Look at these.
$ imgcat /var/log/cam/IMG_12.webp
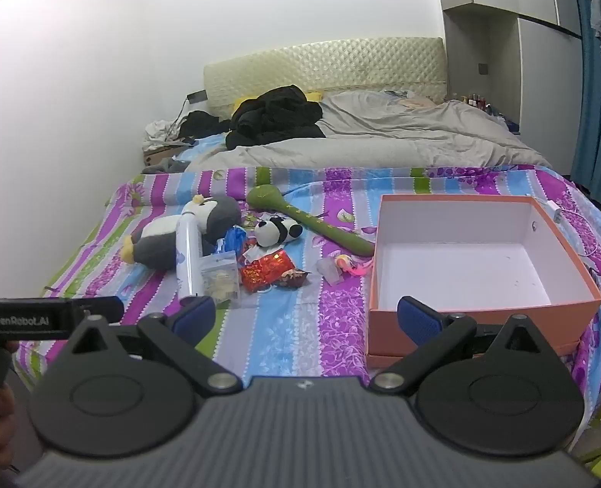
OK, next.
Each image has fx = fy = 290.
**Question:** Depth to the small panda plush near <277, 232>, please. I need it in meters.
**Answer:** Around 0.638 meters.

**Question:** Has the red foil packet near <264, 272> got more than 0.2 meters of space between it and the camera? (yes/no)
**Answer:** Yes.

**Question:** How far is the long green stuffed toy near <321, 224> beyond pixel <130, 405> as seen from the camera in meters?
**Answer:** Around 0.605 meters.

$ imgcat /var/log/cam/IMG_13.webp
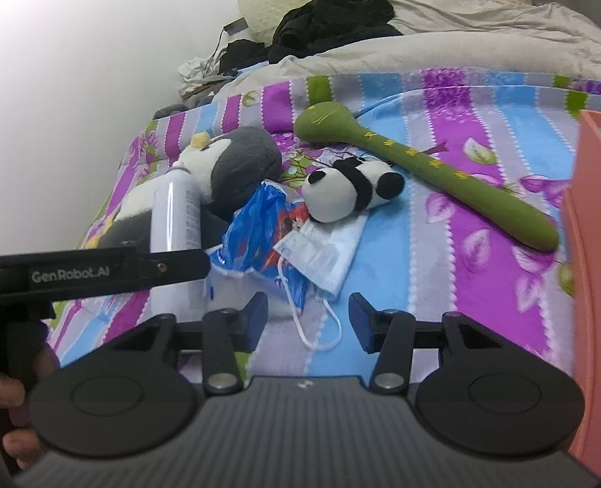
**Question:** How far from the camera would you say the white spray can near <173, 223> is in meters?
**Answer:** Around 0.285 meters.

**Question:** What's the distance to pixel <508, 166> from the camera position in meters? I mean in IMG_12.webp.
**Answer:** Around 0.735 meters.

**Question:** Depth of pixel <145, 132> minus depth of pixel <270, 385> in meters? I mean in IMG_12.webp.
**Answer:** Around 1.708 meters.

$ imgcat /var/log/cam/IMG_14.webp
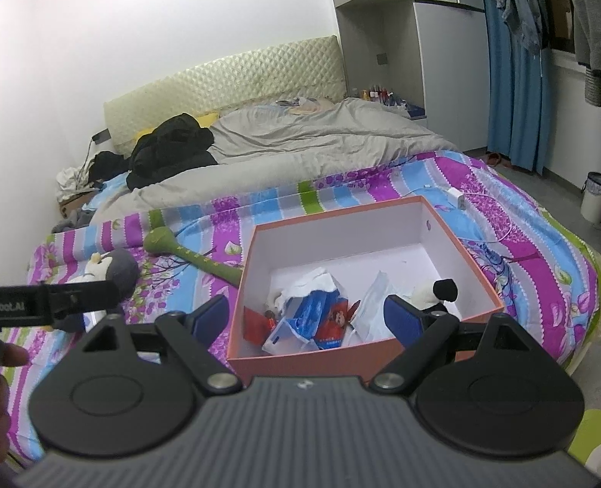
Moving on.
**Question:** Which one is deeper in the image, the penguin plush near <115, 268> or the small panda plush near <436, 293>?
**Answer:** The penguin plush.

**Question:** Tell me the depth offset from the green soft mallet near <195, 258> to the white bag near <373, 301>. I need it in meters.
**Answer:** Around -0.197 meters.

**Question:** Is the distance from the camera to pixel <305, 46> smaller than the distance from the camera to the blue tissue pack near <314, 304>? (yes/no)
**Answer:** No.

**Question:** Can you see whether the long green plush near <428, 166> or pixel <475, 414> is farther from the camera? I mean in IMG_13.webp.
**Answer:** The long green plush near <428, 166>.

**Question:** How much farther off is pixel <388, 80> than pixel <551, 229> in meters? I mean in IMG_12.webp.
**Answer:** Around 1.344 meters.

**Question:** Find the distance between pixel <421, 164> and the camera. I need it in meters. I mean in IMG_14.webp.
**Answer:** Around 0.771 meters.

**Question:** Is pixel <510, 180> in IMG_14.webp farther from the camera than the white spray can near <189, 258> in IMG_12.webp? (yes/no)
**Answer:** Yes.

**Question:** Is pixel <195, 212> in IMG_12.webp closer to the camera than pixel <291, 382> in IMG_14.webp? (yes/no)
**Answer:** No.

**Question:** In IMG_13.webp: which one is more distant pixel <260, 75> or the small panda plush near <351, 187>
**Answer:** Pixel <260, 75>.

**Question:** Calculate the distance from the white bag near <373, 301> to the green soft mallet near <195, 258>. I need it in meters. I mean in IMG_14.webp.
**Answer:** Around 0.427 meters.

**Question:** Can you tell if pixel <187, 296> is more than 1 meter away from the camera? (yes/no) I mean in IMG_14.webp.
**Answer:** No.

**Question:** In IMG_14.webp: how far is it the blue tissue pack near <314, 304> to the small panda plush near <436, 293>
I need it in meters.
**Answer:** Around 0.176 meters.

